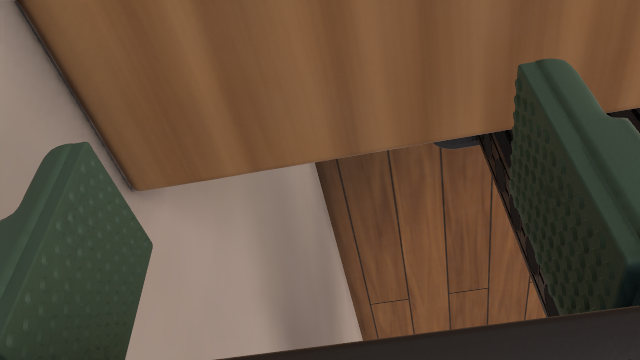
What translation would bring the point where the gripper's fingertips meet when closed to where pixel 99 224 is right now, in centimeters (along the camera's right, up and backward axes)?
(-4.7, -1.3, 0.8)

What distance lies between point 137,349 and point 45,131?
0.483ft

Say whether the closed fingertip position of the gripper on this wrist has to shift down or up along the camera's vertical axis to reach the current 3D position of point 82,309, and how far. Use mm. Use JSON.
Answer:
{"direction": "down", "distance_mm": 30}

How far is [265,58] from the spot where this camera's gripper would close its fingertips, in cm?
18.3

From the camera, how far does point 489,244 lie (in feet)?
5.78

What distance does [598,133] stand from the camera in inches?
3.66

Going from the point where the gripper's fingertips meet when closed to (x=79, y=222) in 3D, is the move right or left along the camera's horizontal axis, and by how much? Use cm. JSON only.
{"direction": "left", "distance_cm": 4.8}

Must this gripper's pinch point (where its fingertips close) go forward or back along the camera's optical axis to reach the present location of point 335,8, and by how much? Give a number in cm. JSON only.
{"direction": "forward", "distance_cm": 15.0}

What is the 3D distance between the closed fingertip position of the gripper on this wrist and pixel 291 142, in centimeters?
21.2

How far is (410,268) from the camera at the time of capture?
6.014 feet

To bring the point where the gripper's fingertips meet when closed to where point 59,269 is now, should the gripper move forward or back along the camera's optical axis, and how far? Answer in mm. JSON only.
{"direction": "back", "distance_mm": 27}

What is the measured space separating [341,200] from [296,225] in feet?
1.92

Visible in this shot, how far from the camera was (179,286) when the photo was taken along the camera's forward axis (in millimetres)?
427

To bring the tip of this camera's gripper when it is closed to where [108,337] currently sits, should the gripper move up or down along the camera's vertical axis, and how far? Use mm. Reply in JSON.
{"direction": "down", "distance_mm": 38}

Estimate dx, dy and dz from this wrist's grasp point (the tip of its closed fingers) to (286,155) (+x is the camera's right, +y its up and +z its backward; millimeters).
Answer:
(-19, 12, -218)

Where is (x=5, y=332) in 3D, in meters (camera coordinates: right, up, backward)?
(-0.051, -0.025, -0.089)

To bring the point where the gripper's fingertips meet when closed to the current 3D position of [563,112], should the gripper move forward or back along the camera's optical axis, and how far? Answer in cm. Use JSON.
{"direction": "back", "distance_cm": 3.2}

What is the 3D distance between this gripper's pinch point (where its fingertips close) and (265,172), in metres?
0.69

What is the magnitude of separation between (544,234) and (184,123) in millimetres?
255

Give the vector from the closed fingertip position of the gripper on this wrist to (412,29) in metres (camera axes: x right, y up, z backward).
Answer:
(0.051, 0.077, -0.160)
